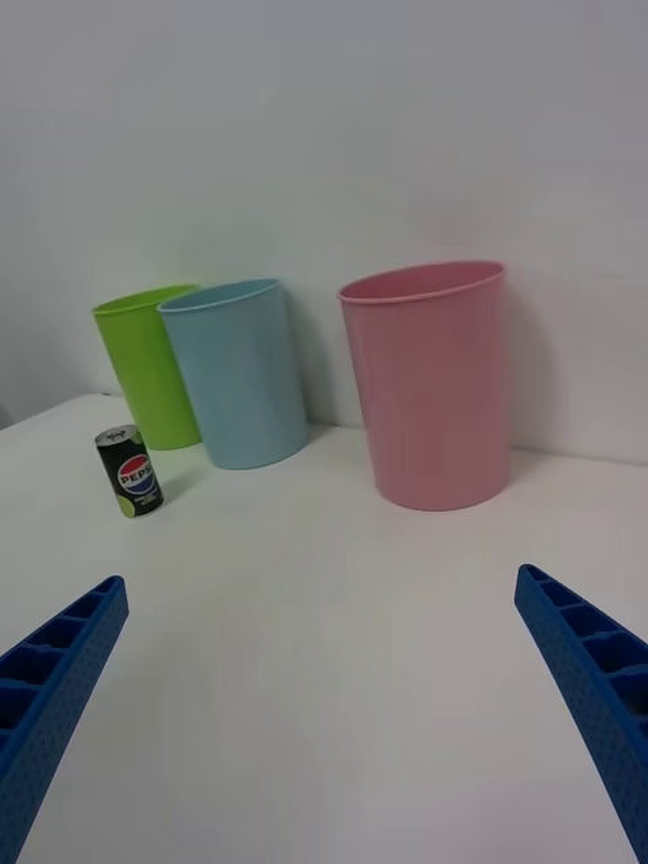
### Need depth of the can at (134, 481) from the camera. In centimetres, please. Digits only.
60.7

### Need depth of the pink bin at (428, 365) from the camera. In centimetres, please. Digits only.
44.3

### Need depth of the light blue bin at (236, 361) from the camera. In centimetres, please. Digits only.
61.7

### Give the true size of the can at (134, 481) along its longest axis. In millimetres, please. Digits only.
105

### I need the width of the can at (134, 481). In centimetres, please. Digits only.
4.7

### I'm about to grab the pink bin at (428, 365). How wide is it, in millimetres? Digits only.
132

